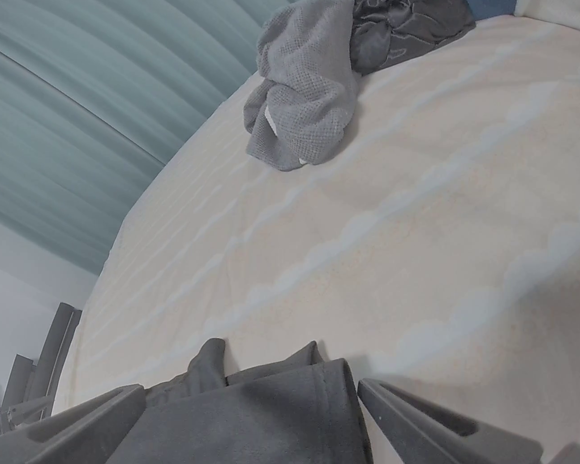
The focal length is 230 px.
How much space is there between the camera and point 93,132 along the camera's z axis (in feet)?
3.687

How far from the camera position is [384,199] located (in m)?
0.150

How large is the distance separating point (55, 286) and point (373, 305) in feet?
8.850

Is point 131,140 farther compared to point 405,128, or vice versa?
point 131,140

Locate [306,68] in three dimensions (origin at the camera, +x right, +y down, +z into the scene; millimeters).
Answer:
(19, -145, 191)

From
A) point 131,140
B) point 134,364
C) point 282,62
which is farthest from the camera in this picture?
point 131,140

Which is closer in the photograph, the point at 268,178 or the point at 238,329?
the point at 238,329

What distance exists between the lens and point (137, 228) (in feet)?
2.368

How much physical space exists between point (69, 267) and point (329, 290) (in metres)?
2.770

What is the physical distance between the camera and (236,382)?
0.398ft

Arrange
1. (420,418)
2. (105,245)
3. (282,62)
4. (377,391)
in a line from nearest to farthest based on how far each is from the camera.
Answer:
(420,418)
(377,391)
(282,62)
(105,245)

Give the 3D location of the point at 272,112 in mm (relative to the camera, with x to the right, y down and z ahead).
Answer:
(-14, -116, 217)

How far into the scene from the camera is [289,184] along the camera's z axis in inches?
8.94

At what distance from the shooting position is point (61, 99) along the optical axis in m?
0.914

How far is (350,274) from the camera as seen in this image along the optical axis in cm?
13.4

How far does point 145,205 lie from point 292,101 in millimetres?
885

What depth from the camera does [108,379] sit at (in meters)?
0.260

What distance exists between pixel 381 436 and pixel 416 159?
158mm

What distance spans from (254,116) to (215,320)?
297 millimetres

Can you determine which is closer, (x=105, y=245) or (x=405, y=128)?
(x=405, y=128)

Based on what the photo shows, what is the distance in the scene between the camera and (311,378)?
96mm

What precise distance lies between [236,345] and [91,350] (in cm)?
55.1

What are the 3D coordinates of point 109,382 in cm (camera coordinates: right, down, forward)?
(-28.4, 23.6, 25.0)
